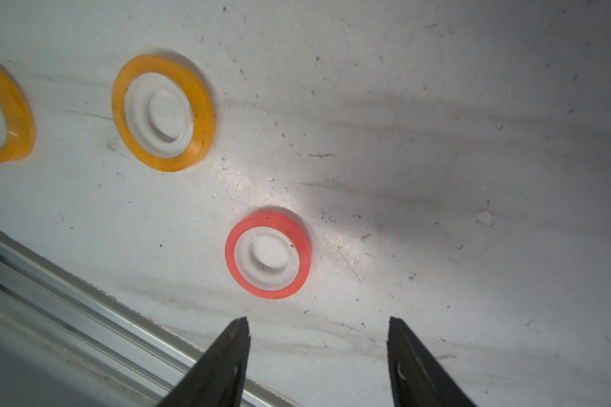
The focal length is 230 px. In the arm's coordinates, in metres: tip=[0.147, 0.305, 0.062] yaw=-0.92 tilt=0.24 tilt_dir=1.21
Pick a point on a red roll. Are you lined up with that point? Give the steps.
Red roll: at (269, 255)
Spot straight below the gripper: (329, 267)
Offset right in the picture ≈ -0.037 m
Offset up in the picture ≈ 0.004 m
Picture right, in the arm's axes = (cos(yaw), sin(yaw)) = (cos(-0.92), sin(-0.92)) = (0.606, -0.796)
Picture up, in the arm's axes = (-sin(yaw), cos(yaw)) = (0.796, 0.606)
Move = offset right · picture right + offset up · picture up = -0.037 · (0.606, -0.796) + 0.004 · (0.796, 0.606) = (-0.019, 0.032) m
Goal = tip + move = (0.147, 0.305) + (-0.019, 0.032) = (0.128, 0.337) m
Distance to move = √((-0.019)² + 0.032²) = 0.037 m
Lined up (within 0.02 m)? 0.037 ≥ 0.02, so no
